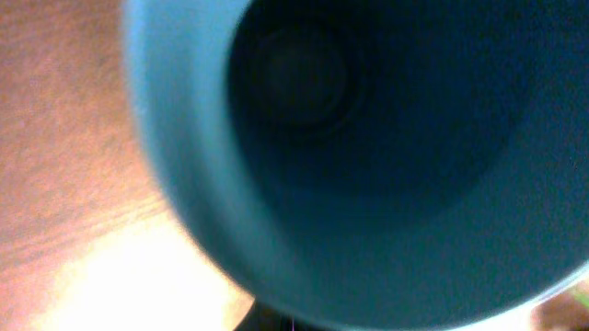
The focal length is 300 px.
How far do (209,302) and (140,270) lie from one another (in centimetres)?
7.3

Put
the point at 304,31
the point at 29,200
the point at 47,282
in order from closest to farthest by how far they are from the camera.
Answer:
1. the point at 304,31
2. the point at 29,200
3. the point at 47,282

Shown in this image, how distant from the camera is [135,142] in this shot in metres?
0.240

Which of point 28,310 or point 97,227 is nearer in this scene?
point 97,227

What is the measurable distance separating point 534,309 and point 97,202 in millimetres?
479

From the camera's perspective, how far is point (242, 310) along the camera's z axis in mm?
306

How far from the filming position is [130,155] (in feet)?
0.798

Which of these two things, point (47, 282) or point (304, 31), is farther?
point (47, 282)

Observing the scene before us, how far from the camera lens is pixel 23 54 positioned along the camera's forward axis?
0.698 feet

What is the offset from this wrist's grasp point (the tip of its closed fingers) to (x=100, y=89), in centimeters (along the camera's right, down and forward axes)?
(-14.7, -9.2, 13.0)

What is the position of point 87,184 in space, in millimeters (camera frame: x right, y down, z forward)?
(-174, 15, 248)

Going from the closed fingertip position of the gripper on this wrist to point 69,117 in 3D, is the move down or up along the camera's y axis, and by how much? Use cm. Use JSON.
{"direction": "up", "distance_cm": 7.2}

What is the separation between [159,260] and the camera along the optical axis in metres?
0.278

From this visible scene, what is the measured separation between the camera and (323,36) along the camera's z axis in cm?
20.7

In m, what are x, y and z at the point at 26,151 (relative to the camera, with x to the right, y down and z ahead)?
(-0.213, -0.012, 0.234)

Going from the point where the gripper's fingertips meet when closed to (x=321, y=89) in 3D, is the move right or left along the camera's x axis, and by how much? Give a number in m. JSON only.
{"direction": "right", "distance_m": 0.020}

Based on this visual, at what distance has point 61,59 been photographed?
8.50 inches

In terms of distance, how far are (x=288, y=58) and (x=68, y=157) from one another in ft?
0.634

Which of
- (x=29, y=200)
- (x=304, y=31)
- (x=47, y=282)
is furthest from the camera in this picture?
(x=47, y=282)

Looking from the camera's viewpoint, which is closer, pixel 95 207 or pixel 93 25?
pixel 93 25

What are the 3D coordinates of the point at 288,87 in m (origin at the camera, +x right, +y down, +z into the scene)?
(-0.005, -0.057, 0.218)

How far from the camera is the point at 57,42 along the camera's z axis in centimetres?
21.2

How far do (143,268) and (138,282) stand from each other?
0.70 inches

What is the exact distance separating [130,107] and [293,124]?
12.8 centimetres

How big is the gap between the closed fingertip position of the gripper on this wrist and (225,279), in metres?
0.220

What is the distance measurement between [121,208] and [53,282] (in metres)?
0.105

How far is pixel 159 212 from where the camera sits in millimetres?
262
